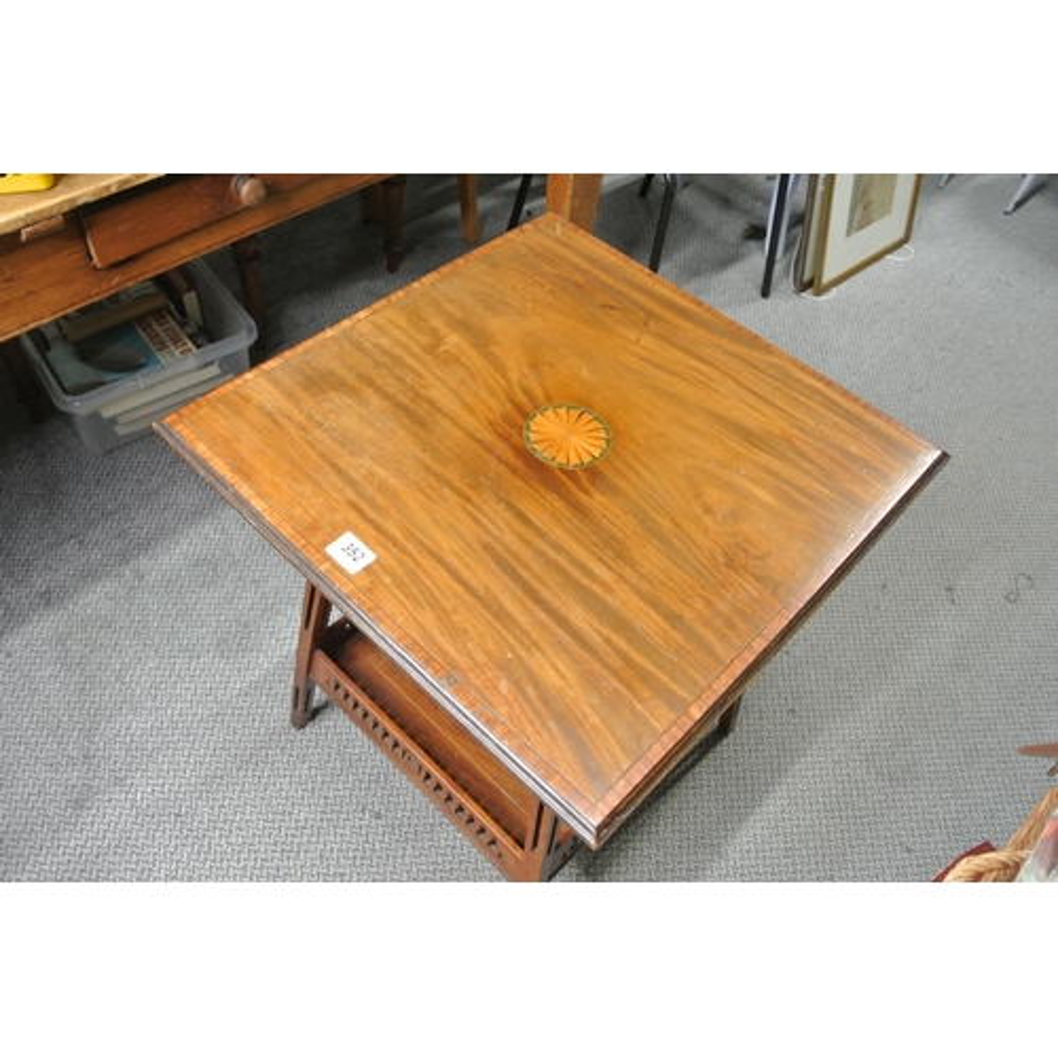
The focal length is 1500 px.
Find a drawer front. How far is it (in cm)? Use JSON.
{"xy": [172, 210], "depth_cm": 228.9}
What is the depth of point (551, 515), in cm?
197.1
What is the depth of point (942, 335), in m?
3.140
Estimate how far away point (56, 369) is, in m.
2.594
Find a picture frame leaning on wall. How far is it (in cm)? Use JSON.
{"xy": [862, 223], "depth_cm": 320.1}
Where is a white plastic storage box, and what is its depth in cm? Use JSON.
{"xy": [159, 381], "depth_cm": 266.0}
